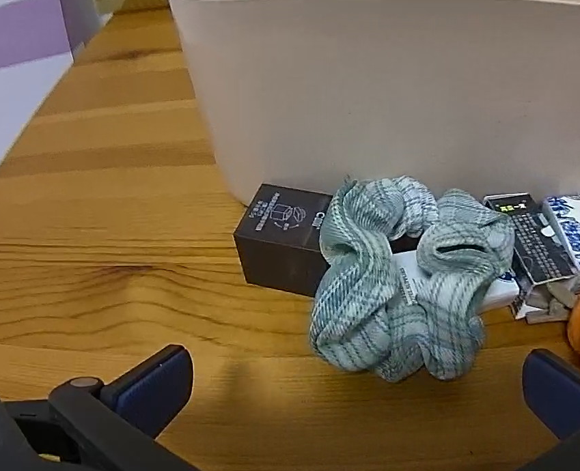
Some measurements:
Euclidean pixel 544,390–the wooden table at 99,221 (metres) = 0.235
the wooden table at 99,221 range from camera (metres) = 0.270
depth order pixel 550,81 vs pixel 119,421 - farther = pixel 550,81
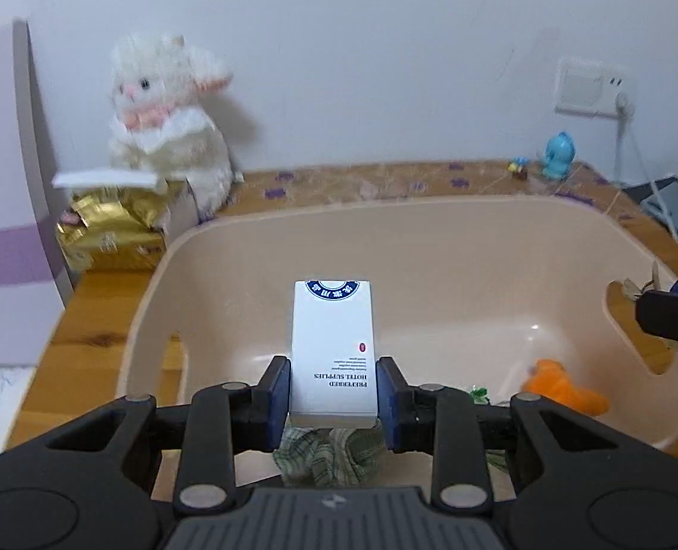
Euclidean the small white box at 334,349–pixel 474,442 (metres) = 0.082
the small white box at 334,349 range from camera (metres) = 0.155
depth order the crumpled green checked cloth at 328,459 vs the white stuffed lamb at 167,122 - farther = white stuffed lamb
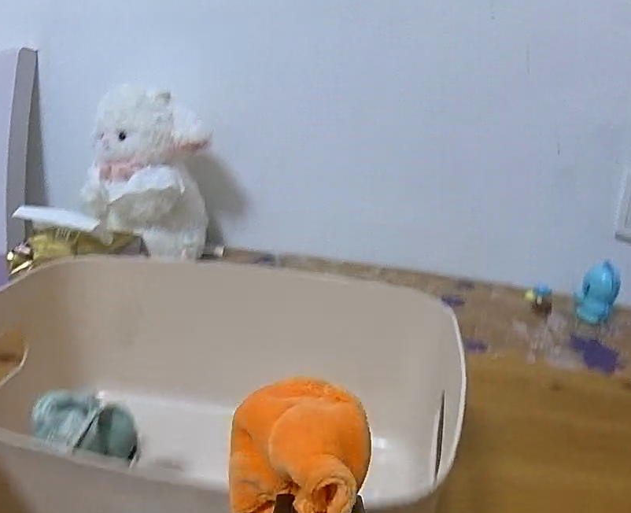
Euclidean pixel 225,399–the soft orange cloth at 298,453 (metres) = 0.313
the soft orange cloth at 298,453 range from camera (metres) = 0.127
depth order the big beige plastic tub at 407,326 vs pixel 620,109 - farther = pixel 620,109
